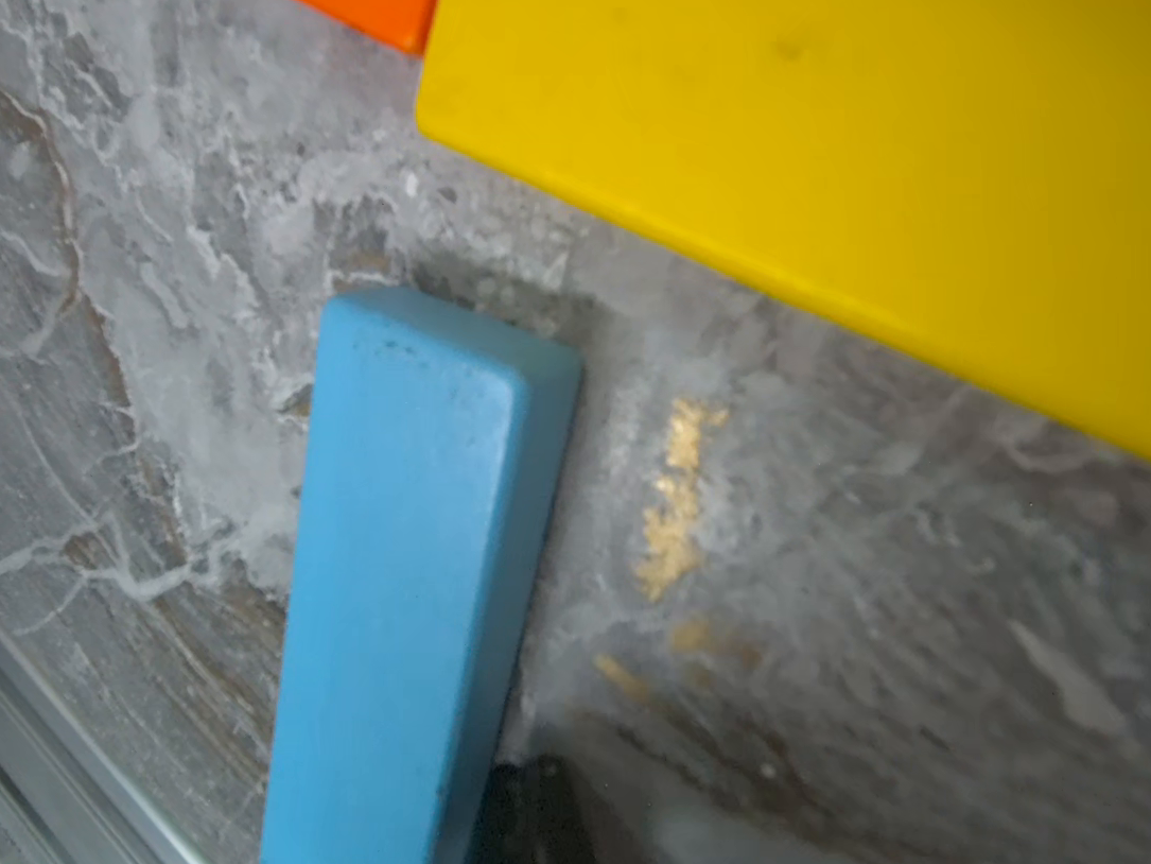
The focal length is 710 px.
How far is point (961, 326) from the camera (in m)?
0.051
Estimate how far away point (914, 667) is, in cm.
7.1
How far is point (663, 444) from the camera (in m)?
0.080
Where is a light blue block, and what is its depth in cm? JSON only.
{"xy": [441, 395], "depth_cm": 7.5}
